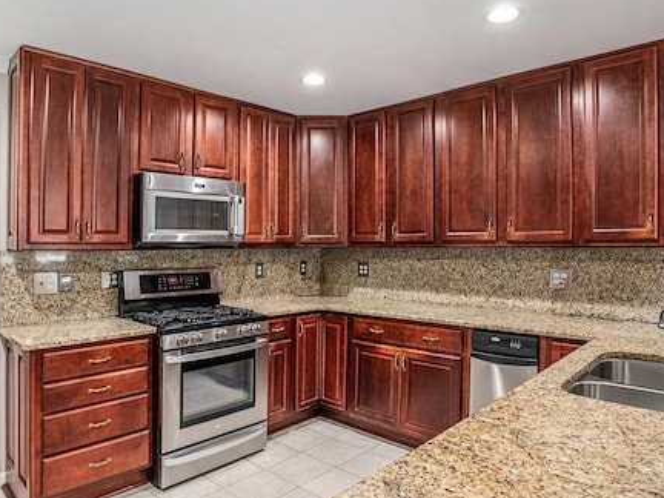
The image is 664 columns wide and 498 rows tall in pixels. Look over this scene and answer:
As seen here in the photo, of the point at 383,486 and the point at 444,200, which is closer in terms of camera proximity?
the point at 383,486

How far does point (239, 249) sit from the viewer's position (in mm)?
3894

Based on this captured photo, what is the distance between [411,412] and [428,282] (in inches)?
41.0

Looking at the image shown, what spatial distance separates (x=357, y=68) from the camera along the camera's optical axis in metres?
2.94

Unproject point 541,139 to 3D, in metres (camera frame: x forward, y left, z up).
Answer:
(2.94, -1.28, 0.67)

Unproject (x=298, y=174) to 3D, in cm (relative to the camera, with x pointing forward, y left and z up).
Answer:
(393, 27, 61)

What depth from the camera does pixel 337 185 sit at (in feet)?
13.0

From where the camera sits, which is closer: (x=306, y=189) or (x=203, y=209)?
(x=203, y=209)

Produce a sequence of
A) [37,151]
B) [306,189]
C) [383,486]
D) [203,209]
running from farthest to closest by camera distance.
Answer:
[306,189] → [203,209] → [37,151] → [383,486]

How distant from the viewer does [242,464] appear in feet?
9.84

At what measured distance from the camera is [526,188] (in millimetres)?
3003

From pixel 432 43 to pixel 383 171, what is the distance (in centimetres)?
128

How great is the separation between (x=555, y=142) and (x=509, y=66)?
1.75 ft

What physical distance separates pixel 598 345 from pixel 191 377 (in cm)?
213

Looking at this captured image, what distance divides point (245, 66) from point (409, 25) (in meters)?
1.05

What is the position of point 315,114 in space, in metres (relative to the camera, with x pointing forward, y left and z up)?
(3.94, 0.14, 1.11)

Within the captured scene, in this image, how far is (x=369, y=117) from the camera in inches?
151

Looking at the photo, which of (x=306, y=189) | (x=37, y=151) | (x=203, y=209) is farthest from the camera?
(x=306, y=189)

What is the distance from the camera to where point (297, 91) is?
3352 mm

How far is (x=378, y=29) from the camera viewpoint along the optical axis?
2.41 meters

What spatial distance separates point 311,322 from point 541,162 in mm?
1906

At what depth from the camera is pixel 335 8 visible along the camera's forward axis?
2.19 m
